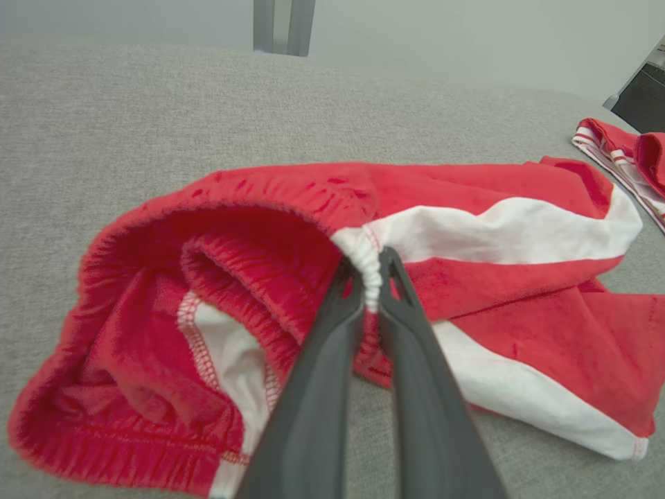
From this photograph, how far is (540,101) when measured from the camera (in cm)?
39.6

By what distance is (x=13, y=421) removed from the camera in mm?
102

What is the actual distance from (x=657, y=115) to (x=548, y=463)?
127.1 cm

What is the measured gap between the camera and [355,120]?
25.9 centimetres

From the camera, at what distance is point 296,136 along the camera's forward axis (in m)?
0.230

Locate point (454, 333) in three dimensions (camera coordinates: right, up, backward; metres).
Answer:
(0.051, -0.035, -0.140)

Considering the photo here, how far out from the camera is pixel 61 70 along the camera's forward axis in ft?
0.762

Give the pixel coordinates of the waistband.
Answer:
(250, 202)

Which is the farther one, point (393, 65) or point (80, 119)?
point (393, 65)

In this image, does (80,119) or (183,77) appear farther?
(183,77)

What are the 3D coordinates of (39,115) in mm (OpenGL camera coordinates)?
(-170, 78, -199)

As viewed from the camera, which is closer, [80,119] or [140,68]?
[80,119]

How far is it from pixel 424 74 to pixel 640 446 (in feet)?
1.202

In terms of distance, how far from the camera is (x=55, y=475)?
0.337 feet

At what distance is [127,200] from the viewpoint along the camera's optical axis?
17.3cm

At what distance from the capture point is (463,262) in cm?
13.7

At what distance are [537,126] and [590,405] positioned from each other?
0.296 m

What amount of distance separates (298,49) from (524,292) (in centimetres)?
61.5
